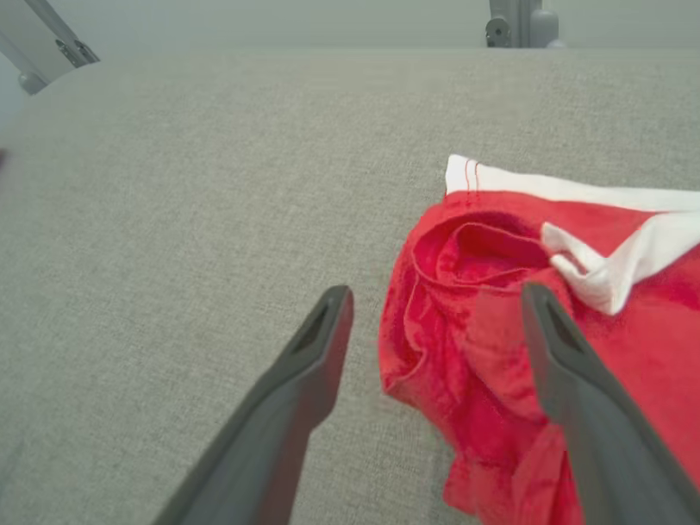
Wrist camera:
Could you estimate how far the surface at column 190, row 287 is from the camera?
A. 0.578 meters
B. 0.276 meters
B
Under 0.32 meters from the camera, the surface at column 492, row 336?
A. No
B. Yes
B
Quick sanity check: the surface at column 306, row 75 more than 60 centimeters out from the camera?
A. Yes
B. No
B
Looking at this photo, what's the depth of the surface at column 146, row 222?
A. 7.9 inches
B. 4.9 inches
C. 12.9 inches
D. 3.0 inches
C
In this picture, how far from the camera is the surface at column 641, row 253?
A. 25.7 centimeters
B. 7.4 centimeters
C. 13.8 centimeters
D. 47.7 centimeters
C
